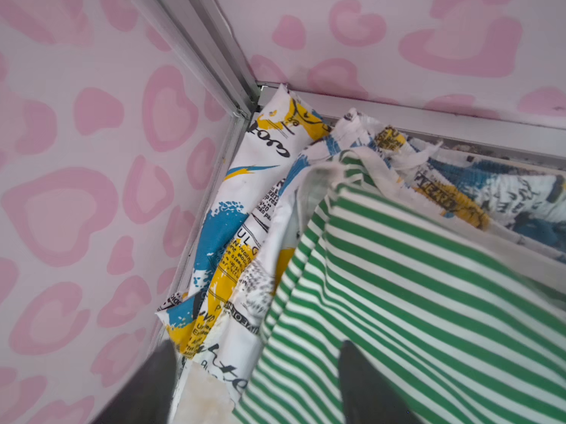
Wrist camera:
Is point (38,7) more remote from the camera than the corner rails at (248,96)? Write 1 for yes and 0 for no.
0
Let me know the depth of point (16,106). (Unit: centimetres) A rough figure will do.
14
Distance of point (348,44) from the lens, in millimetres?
191
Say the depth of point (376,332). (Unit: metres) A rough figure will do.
0.14
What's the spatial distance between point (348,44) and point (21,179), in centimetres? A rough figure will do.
25
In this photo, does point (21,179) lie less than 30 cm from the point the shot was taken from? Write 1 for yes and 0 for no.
1
